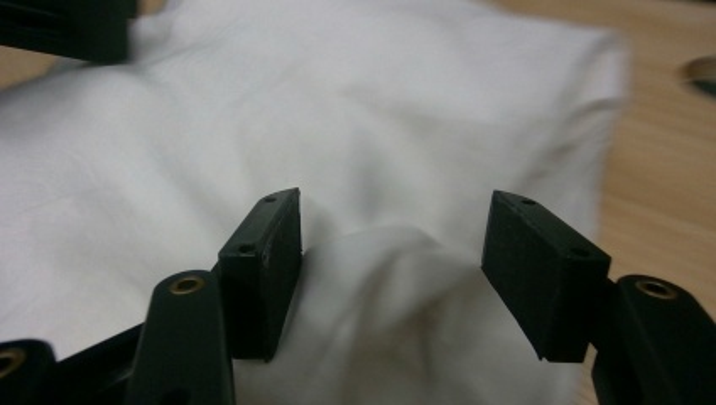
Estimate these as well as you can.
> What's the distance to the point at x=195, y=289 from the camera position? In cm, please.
6.4 cm, roughly.
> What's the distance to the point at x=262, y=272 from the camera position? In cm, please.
6.9 cm, roughly.
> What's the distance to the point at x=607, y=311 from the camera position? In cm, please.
6.4 cm, roughly.
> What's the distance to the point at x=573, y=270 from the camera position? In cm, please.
6.4 cm, roughly.
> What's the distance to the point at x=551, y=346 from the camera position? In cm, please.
6.9 cm, roughly.
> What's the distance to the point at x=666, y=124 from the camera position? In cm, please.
19.4 cm, roughly.
